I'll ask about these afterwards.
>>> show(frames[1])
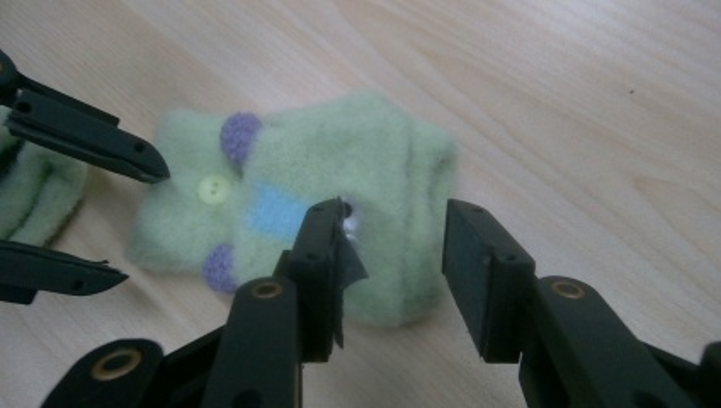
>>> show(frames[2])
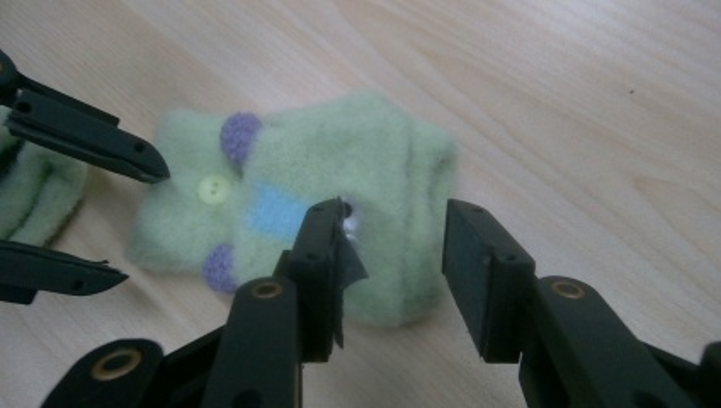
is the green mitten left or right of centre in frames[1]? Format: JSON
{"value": "left"}
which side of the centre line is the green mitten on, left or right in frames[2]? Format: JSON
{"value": "left"}
